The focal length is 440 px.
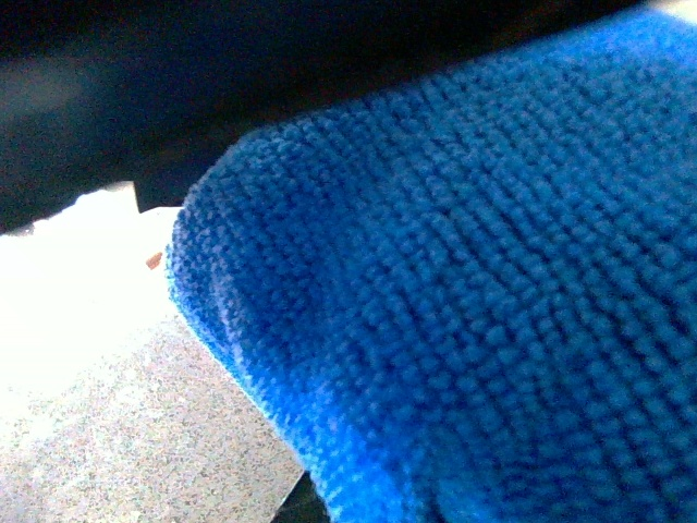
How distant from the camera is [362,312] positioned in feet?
0.208

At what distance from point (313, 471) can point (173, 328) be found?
0.530m

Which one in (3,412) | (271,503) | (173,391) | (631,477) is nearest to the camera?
(631,477)

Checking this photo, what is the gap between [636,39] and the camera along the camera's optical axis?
0.069 meters

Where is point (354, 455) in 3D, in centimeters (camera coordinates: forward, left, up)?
(5.8, -0.1, -2.6)

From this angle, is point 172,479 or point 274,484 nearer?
point 274,484

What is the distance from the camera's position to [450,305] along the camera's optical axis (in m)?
0.060

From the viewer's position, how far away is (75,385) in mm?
528

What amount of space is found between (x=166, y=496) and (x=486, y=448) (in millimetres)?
408

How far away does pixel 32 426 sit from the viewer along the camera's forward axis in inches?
19.56

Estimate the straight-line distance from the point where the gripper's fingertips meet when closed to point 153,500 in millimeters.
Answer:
374

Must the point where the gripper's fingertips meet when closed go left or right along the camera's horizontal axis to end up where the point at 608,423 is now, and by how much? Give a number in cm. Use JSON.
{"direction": "right", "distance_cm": 2.1}

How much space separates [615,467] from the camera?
1.88 inches

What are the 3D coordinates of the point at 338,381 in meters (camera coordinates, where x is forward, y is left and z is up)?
(0.061, 0.001, -0.016)

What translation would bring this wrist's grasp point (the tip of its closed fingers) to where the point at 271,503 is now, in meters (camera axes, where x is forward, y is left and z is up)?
(0.238, 0.068, -0.164)

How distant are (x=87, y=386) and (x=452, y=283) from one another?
58.0cm

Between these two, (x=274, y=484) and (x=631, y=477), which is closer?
(x=631, y=477)

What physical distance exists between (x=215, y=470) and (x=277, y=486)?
0.066 m

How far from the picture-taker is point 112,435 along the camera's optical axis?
0.446 metres

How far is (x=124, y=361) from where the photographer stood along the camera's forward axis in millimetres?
530

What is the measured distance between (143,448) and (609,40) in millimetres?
478

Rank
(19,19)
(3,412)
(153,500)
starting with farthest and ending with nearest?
(3,412)
(153,500)
(19,19)

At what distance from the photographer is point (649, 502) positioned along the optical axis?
48mm

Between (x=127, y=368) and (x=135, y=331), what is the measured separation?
2.57 inches

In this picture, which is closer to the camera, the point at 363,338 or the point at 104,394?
the point at 363,338

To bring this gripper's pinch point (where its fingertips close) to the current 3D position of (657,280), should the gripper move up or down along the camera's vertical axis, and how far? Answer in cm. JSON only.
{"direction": "up", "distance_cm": 2.1}

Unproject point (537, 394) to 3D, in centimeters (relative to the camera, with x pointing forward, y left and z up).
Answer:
(5.2, -2.3, -1.5)
